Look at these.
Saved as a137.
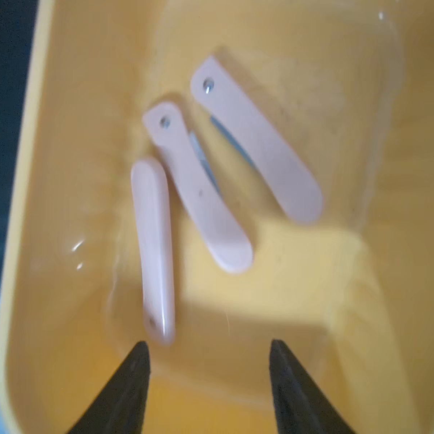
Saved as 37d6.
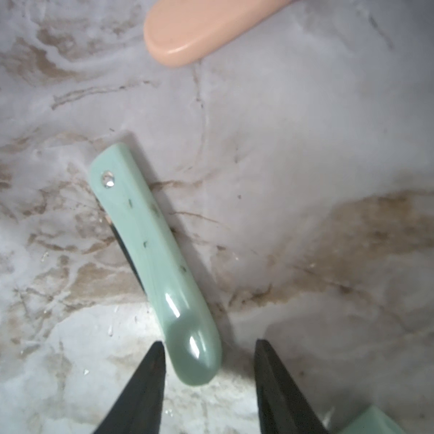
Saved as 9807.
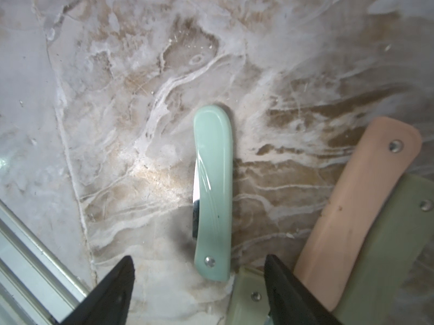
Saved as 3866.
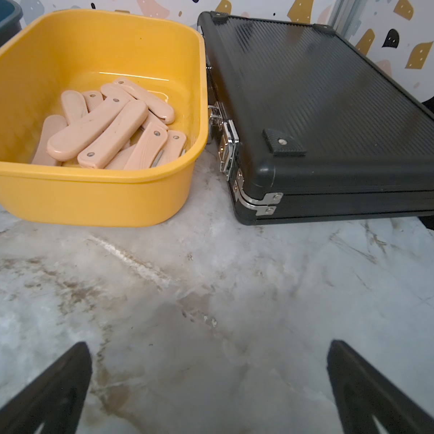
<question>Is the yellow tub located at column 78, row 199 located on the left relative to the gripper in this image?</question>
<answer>Yes.</answer>
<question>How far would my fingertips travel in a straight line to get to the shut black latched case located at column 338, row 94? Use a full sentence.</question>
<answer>Distance from the claw tips to the shut black latched case located at column 338, row 94 is estimated at 0.24 meters.</answer>
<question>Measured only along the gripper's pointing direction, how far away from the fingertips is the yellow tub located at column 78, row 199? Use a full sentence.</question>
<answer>Ignoring sideways offset, the yellow tub located at column 78, row 199 is ahead of the fingertips along the approach axis by 0.07 meters.</answer>
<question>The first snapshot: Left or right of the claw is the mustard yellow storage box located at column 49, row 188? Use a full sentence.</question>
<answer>To reach the mustard yellow storage box located at column 49, row 188, the hand has to go left.</answer>
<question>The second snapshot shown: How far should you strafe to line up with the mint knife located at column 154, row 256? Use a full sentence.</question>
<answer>Seen from the wrist camera, the mint knife located at column 154, row 256 is offset from the fingertips by 0.02 meters to the left.</answer>
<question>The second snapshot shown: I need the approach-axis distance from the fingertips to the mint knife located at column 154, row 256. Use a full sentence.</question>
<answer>Depth-wise, along the approach, the mint knife located at column 154, row 256 lies in front of the fingers by 0.02 meters.</answer>
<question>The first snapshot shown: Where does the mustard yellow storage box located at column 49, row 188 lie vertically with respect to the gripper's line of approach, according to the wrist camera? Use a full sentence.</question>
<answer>To bring the jaws onto the mustard yellow storage box located at column 49, row 188 vertically in the wrist view, the gripper should travel 0.05 meters up.</answer>
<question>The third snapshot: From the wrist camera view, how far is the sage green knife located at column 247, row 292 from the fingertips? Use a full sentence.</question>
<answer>From the end effector fingertips to the sage green knife located at column 247, row 292 it is 0.04 meters.</answer>
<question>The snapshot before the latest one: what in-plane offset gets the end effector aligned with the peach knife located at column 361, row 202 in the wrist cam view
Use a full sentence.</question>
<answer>The alignment correction needed for the peach knife located at column 361, row 202 in the tool frame is 0.08 meters to the right and 0.03 meters up.</answer>
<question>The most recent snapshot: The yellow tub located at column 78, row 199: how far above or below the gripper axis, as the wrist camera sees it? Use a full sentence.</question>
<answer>In the eye-in-hand camera, the up/down gap between the gripper's aim and the yellow tub located at column 78, row 199 is 0.03 meters up.</answer>
